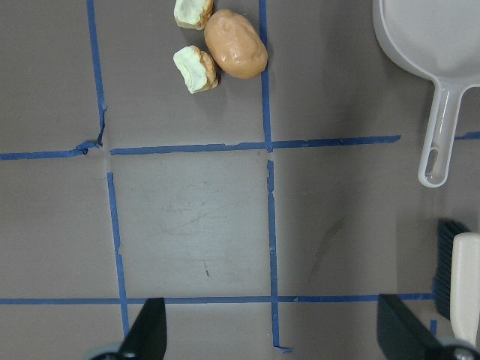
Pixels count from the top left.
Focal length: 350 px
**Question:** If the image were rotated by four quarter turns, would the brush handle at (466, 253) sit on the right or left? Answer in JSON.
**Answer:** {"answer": "right"}

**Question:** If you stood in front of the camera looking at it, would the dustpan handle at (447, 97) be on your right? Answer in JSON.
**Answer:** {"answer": "no"}

